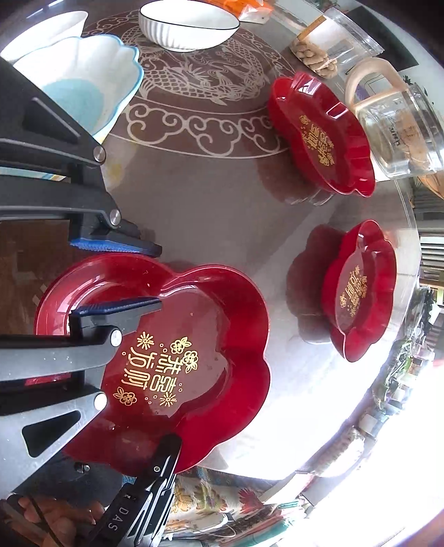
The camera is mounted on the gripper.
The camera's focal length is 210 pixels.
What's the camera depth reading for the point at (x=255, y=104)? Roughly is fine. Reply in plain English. About 175 mm.
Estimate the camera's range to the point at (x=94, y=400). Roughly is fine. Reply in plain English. Roughly 60 mm.
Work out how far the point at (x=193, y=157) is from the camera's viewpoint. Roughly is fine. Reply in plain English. The depth is 162 mm.
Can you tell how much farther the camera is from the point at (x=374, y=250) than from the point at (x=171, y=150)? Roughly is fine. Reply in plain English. About 76 mm.
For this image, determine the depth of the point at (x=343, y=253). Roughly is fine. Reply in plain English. Looks like 195 mm.
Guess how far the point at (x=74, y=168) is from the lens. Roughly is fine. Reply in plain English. Somewhere near 61 mm.
